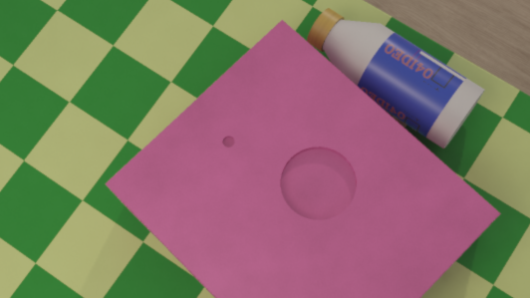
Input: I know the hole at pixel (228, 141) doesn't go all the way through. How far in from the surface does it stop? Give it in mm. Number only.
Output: 3
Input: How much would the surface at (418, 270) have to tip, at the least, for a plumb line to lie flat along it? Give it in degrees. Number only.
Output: 90
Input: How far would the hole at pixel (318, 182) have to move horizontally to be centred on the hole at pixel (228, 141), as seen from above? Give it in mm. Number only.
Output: 67
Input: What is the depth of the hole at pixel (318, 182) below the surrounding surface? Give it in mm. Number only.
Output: 5
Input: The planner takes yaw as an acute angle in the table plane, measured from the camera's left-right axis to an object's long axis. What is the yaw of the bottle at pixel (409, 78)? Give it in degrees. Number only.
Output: 37
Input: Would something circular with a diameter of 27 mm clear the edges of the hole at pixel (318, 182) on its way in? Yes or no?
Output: Yes
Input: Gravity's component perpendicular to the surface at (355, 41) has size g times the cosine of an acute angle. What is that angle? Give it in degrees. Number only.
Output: 28
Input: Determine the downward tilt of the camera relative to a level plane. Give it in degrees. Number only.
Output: 72
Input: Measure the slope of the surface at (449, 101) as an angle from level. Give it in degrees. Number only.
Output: 11
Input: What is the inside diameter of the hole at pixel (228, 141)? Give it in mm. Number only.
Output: 8
